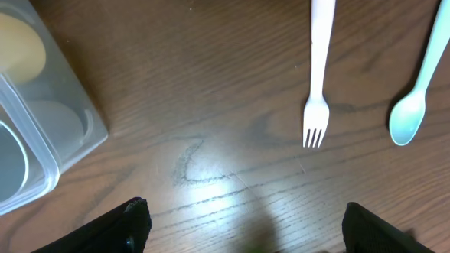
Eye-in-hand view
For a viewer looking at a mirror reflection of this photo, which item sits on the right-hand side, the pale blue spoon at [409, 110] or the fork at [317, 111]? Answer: the fork
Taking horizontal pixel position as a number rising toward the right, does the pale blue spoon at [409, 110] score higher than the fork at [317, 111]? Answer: yes
